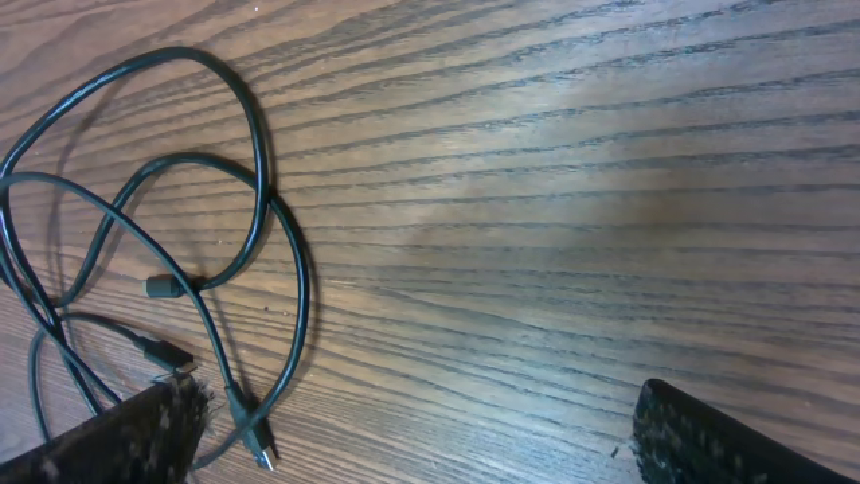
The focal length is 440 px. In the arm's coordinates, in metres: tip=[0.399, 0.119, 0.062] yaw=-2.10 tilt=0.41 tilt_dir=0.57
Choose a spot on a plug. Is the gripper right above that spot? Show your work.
Plug: pixel (258, 438)
Where the gripper would land: (496, 294)
Offset right in the picture ~ -0.117 m
Offset up in the picture ~ -0.094 m
Picture right, in the arm's axes = (cos(yaw), sin(yaw)) = (cos(-2.10), sin(-2.10)) = (-0.505, -0.863)
Picture up, in the arm's axes = (-sin(yaw), cos(yaw)) = (0.863, -0.505)
Move = offset right * picture right + offset up * picture up = -0.117 * (-0.505, -0.863) + (-0.094) * (0.863, -0.505) = (-0.022, 0.148) m
New position = tip + move = (0.399, 0.119) + (-0.022, 0.148) = (0.377, 0.267) m
Length of the move = sqrt((-0.022)**2 + 0.148**2) = 0.150 m
Lined up (within 0.02 m)? 0.150 >= 0.02, so no
